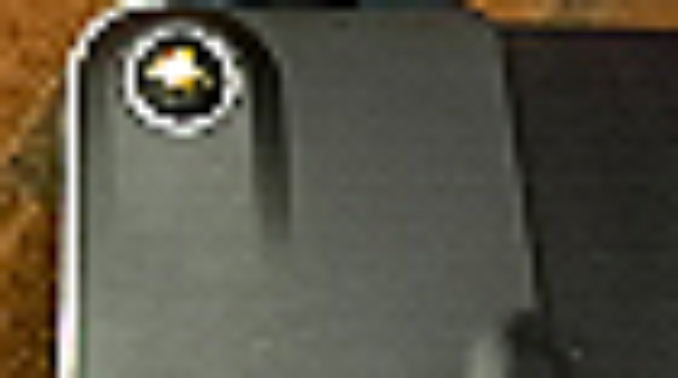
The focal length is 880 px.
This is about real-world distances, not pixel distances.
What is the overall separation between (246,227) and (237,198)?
1.6 centimetres

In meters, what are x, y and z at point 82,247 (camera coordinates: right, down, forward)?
(-0.116, 0.028, 0.427)

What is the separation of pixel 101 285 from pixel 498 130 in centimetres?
21.3

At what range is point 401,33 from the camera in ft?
1.600

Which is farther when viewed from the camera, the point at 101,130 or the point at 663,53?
the point at 663,53

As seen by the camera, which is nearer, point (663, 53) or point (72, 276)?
point (72, 276)

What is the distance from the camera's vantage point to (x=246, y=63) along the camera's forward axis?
1.524 ft

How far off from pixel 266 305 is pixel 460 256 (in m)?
0.099

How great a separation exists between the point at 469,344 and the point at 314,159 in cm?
12.2

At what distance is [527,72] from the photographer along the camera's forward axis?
0.533 metres

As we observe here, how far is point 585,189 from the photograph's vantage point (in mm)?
505

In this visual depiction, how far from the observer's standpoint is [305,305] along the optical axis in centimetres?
42.8

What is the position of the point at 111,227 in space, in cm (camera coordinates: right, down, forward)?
(-10.4, 1.9, 43.2)

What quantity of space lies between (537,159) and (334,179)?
13.2 centimetres

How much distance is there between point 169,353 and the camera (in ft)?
1.372

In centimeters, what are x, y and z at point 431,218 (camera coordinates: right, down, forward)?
(4.8, 1.5, 44.9)

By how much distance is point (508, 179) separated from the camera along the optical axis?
1.503ft

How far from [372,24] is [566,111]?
13.2 centimetres

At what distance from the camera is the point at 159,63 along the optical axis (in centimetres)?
45.4

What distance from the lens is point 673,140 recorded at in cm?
52.8
